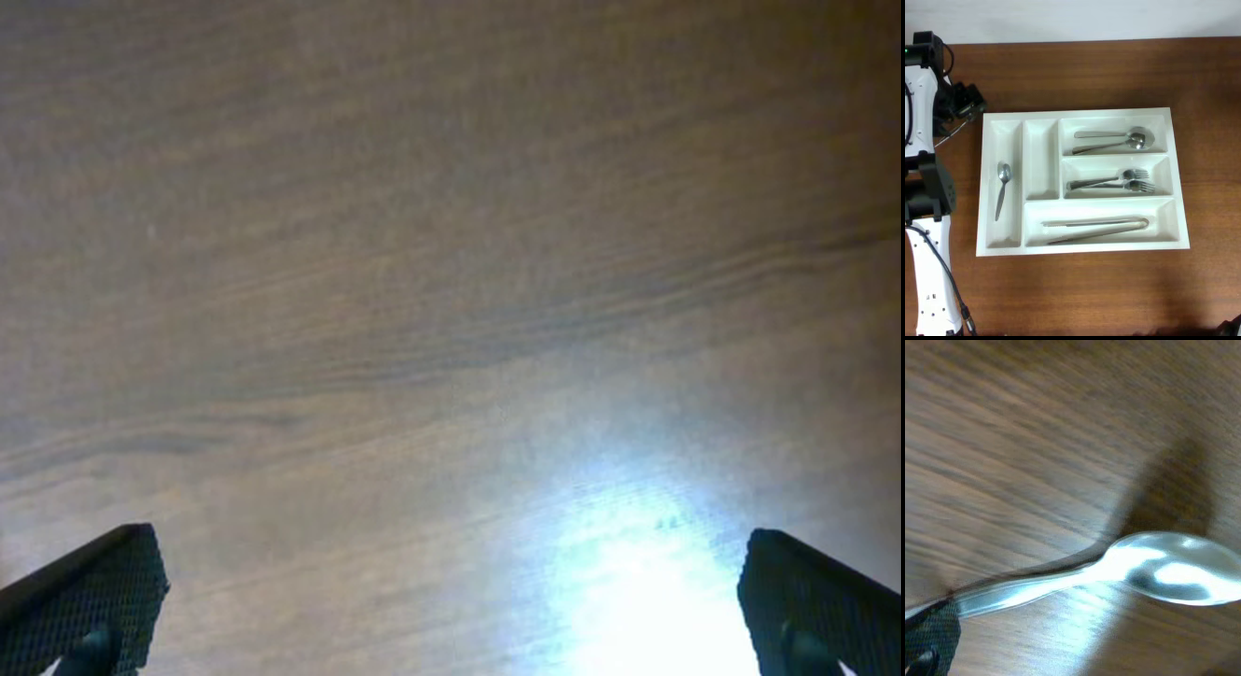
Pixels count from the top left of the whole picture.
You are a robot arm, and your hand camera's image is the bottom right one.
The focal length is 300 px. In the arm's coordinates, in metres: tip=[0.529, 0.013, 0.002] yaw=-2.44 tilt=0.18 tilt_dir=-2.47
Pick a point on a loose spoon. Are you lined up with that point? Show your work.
Loose spoon: pixel (1178, 568)
Spot straight below the gripper: (1094, 590)
Error right in the picture: about 0.027 m
Error up in the picture: about 0.011 m
Picture right, in the arm's axes = (cos(yaw), sin(yaw)) = (cos(-2.44), sin(-2.44)) = (-0.764, -0.645)
Picture up, in the arm's axes = (-sin(yaw), cos(yaw)) = (0.645, -0.764)
Move = error right * picture right + error up * picture up = 0.027 * (-0.764, -0.645) + 0.011 * (0.645, -0.764) = (-0.014, -0.026) m
Target = tip + move = (0.529, 0.013) + (-0.014, -0.026) = (0.515, -0.013) m
Length of the move = sqrt((-0.014)^2 + (-0.026)^2) = 0.030 m
Lined up (within 0.02 m)? 0.030 >= 0.02, so no
